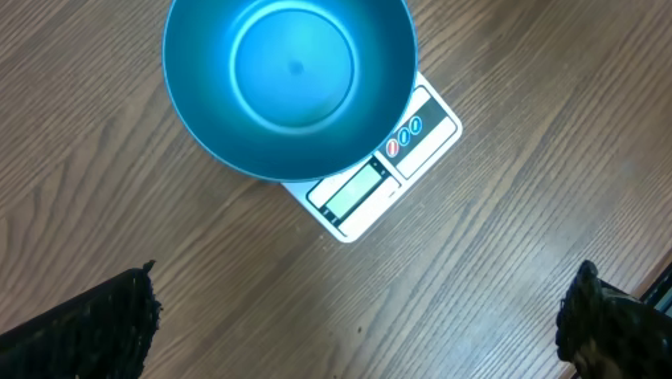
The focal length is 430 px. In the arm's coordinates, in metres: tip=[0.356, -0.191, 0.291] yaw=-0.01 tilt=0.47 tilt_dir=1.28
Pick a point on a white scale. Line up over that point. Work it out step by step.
White scale: at (345, 199)
Where the gripper would land: (320, 179)
Offset right in the picture ≈ 0.022 m
Offset up in the picture ≈ -0.018 m
Picture right, in the arm's axes = (cos(yaw), sin(yaw)) = (cos(-0.01), sin(-0.01)) = (1.000, -0.010)
Picture up, in the arm's axes = (-sin(yaw), cos(yaw)) = (0.010, 1.000)
Move = offset right × picture right + offset up × picture up = 0.022 × (1.000, -0.010) + (-0.018) × (0.010, 1.000) = (0.022, -0.018) m
Target = tip + move = (0.356, -0.191) + (0.022, -0.018) = (0.378, -0.209) m
Length of the move = √(0.022² + (-0.018)²) = 0.028 m
Lined up already (within 0.02 m)? 0.028 ≥ 0.02, so no
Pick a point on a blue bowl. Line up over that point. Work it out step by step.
Blue bowl: at (290, 43)
Where the gripper would land: (320, 179)
Offset right in the picture ≈ -0.025 m
Offset up in the picture ≈ 0.111 m
Picture right, in the arm's axes = (cos(yaw), sin(yaw)) = (cos(-0.01), sin(-0.01)) = (1.000, -0.010)
Picture up, in the arm's axes = (-sin(yaw), cos(yaw)) = (0.010, 1.000)
Move = offset right × picture right + offset up × picture up = -0.025 × (1.000, -0.010) + 0.111 × (0.010, 1.000) = (-0.024, 0.111) m
Target = tip + move = (0.356, -0.191) + (-0.024, 0.111) = (0.332, -0.080) m
Length of the move = √((-0.024)² + 0.111²) = 0.114 m
Lined up already (within 0.02 m)? 0.114 ≥ 0.02, so no
